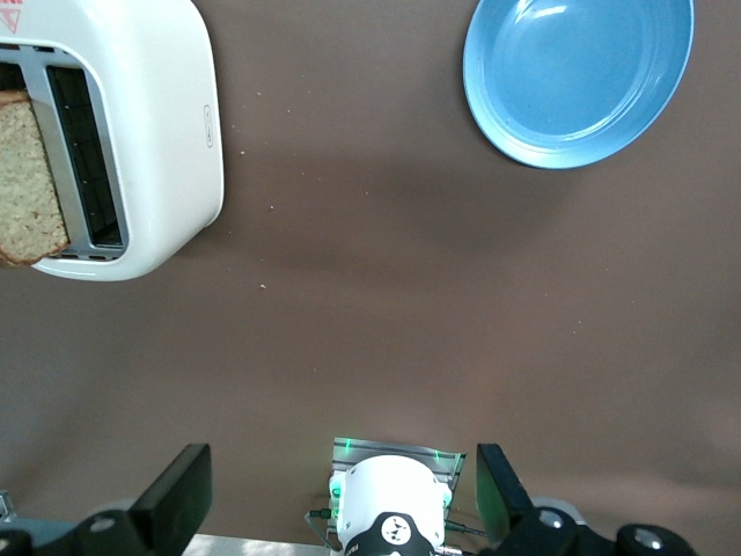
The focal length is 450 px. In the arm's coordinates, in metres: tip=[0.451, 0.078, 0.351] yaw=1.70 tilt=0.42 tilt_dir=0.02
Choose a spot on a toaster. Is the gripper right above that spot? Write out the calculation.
Toaster: pixel (117, 74)
Spot straight below the gripper: (378, 177)
Error right in the image ≈ -0.166 m
Error up in the image ≈ 0.115 m
Image right, in the arm's axes = (cos(yaw), sin(yaw)) = (cos(1.70), sin(1.70)) = (-0.129, 0.992)
Image up, in the arm's axes = (-sin(yaw), cos(yaw)) = (-0.992, -0.129)
Move = error right × image right + error up × image up = -0.166 × (-0.129, 0.992) + 0.115 × (-0.992, -0.129) = (-0.093, -0.180) m
New position = tip + move = (0.451, 0.078) + (-0.093, -0.180) = (0.358, -0.102) m
Distance to move = √((-0.093)² + (-0.180)²) = 0.203 m
Lined up (within 0.02 m)? 0.203 ≥ 0.02, so no
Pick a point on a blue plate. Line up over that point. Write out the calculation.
Blue plate: pixel (570, 78)
Spot straight below the gripper: (378, 177)
Error right in the image ≈ 0.183 m
Error up in the image ≈ 0.096 m
Image right, in the arm's axes = (cos(yaw), sin(yaw)) = (cos(1.70), sin(1.70)) = (-0.129, 0.992)
Image up, in the arm's axes = (-sin(yaw), cos(yaw)) = (-0.992, -0.129)
Move = error right × image right + error up × image up = 0.183 × (-0.129, 0.992) + 0.096 × (-0.992, -0.129) = (-0.119, 0.169) m
New position = tip + move = (0.451, 0.078) + (-0.119, 0.169) = (0.332, 0.247) m
Distance to move = √((-0.119)² + 0.169²) = 0.207 m
Lined up already (within 0.02 m)? 0.207 ≥ 0.02, so no
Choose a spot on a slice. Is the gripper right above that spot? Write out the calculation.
Slice: pixel (31, 222)
Spot straight below the gripper: (378, 177)
Error right in the image ≈ -0.237 m
Error up in the image ≈ 0.025 m (measured in the arm's xy plane; from this camera angle, the point appears below the landing spot)
Image right, in the arm's axes = (cos(yaw), sin(yaw)) = (cos(1.70), sin(1.70)) = (-0.129, 0.992)
Image up, in the arm's axes = (-sin(yaw), cos(yaw)) = (-0.992, -0.129)
Move = error right × image right + error up × image up = -0.237 × (-0.129, 0.992) + 0.025 × (-0.992, -0.129) = (0.006, -0.238) m
New position = tip + move = (0.451, 0.078) + (0.006, -0.238) = (0.457, -0.160) m
Distance to move = √(0.006² + (-0.238)²) = 0.238 m
Lined up (within 0.02 m)? 0.238 ≥ 0.02, so no
